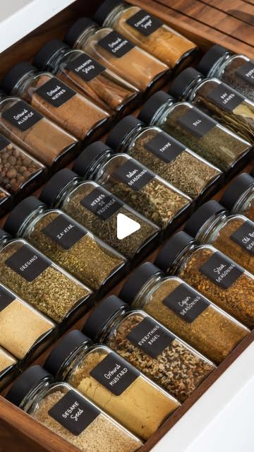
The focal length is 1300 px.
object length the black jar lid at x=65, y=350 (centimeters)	4.3
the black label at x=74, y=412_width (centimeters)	3.5
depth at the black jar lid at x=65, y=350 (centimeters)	107.9
